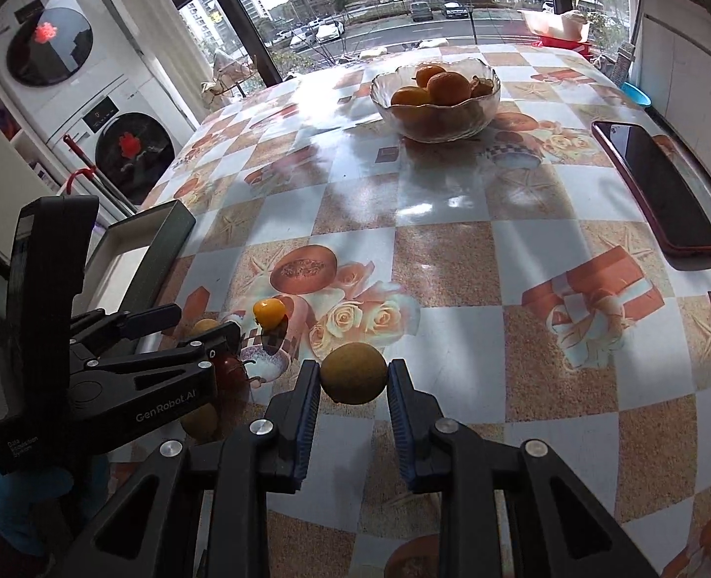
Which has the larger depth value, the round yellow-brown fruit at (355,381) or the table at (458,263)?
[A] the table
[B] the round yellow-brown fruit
A
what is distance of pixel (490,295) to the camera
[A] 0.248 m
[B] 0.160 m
B
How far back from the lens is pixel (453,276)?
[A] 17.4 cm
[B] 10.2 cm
A
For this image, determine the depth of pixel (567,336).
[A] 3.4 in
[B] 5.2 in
B
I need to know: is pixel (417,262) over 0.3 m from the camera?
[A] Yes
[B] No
B
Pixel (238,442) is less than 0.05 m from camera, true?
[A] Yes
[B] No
B
